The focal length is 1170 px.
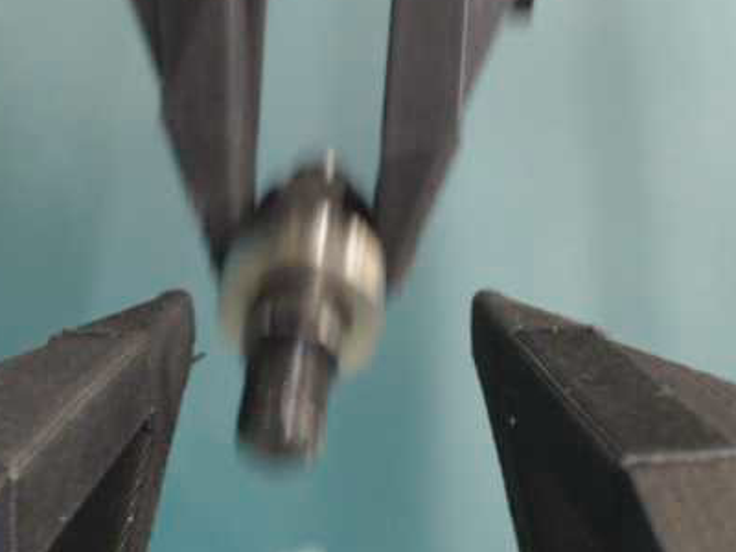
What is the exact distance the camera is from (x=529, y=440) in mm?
136

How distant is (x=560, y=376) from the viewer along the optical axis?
121mm

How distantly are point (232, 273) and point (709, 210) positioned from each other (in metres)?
0.205

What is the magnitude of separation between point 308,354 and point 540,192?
0.190 m

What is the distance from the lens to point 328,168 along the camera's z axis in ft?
0.506

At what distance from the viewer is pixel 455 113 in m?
0.142

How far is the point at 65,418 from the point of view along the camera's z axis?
110 millimetres

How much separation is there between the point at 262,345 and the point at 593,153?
205mm

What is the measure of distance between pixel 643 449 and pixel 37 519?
5.2 centimetres

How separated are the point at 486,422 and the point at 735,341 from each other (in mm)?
69

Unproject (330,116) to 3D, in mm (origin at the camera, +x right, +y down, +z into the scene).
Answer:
(-10, -44, 323)

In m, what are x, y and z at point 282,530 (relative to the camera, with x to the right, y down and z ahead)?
(-0.019, 0.058, 0.267)

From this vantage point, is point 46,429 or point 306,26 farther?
point 306,26

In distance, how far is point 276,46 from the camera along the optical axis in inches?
13.14

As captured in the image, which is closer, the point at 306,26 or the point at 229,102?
the point at 229,102

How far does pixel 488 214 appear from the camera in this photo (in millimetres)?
312

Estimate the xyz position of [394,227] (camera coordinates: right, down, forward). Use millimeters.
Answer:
(3, -6, 150)

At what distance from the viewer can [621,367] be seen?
123 mm

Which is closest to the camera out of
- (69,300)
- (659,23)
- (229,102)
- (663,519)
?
(663,519)

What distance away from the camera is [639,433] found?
102 mm

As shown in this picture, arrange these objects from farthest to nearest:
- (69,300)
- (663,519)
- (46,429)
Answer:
(69,300)
(46,429)
(663,519)

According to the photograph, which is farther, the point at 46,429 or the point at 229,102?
the point at 229,102

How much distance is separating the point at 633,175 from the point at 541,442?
8.26 inches
